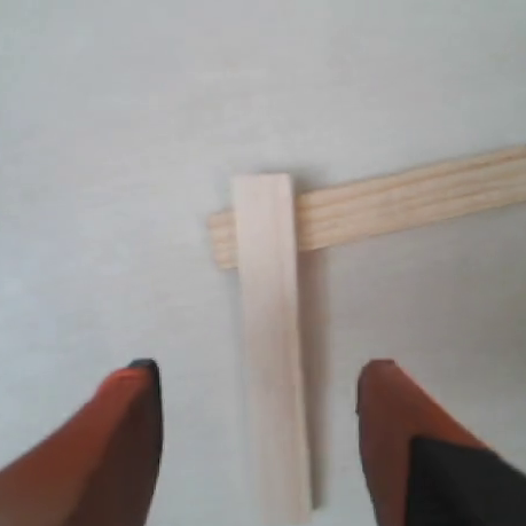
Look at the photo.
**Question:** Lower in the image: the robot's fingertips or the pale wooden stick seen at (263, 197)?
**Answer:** In the image, the robot's fingertips appear lower than the pale wooden stick seen at (263, 197).

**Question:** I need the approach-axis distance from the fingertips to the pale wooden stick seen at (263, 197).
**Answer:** Estimated 9.2 cm.

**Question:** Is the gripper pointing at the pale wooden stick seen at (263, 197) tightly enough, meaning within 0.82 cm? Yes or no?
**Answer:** no

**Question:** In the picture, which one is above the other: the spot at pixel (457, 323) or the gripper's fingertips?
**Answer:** The spot at pixel (457, 323) appears above the gripper's fingertips in the picture.

